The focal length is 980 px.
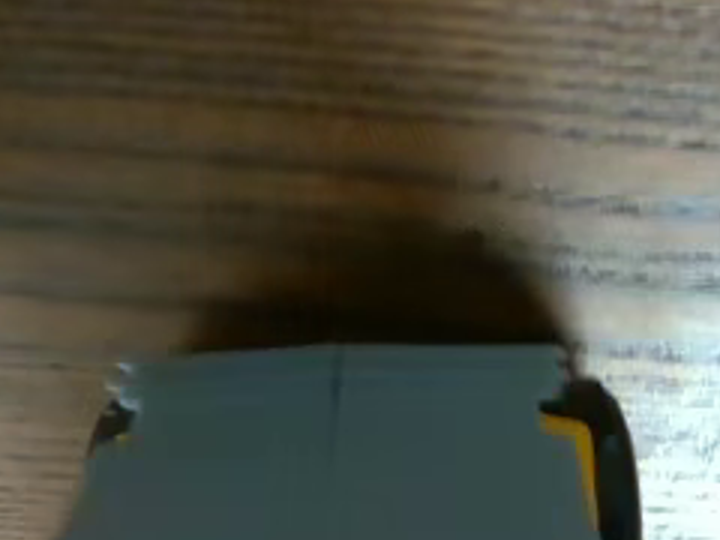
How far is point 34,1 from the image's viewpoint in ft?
0.366

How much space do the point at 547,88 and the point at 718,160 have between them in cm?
2.3

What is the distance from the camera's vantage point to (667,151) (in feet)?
0.382

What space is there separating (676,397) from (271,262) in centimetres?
5.7

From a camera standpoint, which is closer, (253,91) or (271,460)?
(271,460)

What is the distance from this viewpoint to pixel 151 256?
0.125m

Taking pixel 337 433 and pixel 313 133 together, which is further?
pixel 313 133

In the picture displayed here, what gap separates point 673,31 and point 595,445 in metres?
0.047

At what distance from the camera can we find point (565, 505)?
79mm

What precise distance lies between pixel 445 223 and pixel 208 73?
3.4 centimetres

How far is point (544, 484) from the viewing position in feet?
0.266

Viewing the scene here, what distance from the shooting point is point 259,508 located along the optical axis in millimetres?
79

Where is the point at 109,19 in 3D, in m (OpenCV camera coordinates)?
(-0.029, -0.029, 0.112)

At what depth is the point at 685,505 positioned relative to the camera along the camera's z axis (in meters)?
0.138

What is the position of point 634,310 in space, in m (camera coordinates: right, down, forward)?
(0.035, 0.005, 0.126)

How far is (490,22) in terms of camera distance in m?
0.111

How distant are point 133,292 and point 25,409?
2.6 cm

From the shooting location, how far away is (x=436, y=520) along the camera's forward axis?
3.04 inches

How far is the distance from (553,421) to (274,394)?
1.08 inches

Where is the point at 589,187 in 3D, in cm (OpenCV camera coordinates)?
(2.8, -1.0, 11.8)
